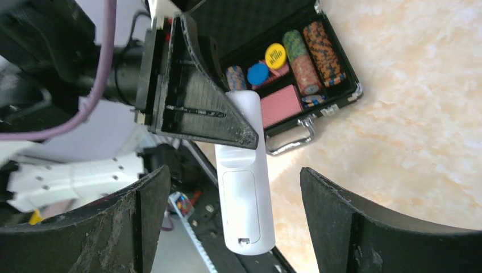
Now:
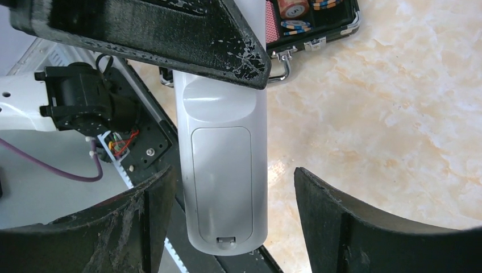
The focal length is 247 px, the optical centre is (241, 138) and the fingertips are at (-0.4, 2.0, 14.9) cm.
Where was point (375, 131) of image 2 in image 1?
[396, 174]
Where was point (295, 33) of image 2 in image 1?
[312, 105]
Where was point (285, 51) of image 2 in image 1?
[307, 118]
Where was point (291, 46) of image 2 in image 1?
[311, 114]
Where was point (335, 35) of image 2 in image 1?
[344, 102]
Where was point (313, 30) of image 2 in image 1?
[326, 101]
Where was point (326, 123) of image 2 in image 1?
[350, 172]
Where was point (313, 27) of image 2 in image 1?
[326, 98]
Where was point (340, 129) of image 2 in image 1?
[363, 175]
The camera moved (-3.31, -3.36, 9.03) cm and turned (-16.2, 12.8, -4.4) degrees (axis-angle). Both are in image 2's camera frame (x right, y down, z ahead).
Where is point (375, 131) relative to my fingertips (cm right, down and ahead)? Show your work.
Same point in image 1: (396, 174)
Lens distortion: small
Without the rotation = (396, 174) rotated by (16.2, -12.8, 4.4) degrees = (326, 112)
Shift in x = 326 - 375 = -49 px
Pixels from centre = 326 - 241 = 85 px
Depth = (focal length * move right - pixels from centre * move ahead) / shift = (247 * (-3.31) - 85 * 9.03) / (-49) = (-817.57 - 767.55) / (-49) = -1585.12 / (-49) = 32.3 cm
Right of the camera ~ 17.8 cm
Down from the camera ~ -0.9 cm
From the fingertips = (right, down, depth) - fingertips = (17.8, -0.9, 32.3) - (-0.4, 2.0, 14.9) = (18.2, -2.9, 17.4) cm
Would the fingertips close on that exact spot? no
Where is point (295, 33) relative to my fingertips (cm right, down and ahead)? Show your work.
Same point in image 1: (312, 105)
Lens distortion: small
Without the rotation = (312, 105) rotated by (16.2, -12.8, 4.4) degrees = (263, 36)
Shift in x = 263 - 295 = -32 px
Pixels from centre = 263 - 241 = 22 px
Depth = (focal length * move right - pixels from centre * move ahead) / shift = (247 * (-3.31) - 22 * 9.03) / (-32) = (-817.57 - 198.66) / (-32) = -1016.23 / (-32) = 31.8 cm
Right of the camera = (x - centre x) * depth / focal length = (295 - 241) * 31.8 / 247 = 7.0 cm
Down from the camera = (y - centre y) * depth / focal length = (33 - 138) * 31.8 / 247 = -13.5 cm
From the fingertips = (right, down, depth) - fingertips = (7.0, -13.5, 31.8) - (-0.4, 2.0, 14.9) = (7.4, -15.5, 16.9) cm
Would the fingertips close on that exact spot? no
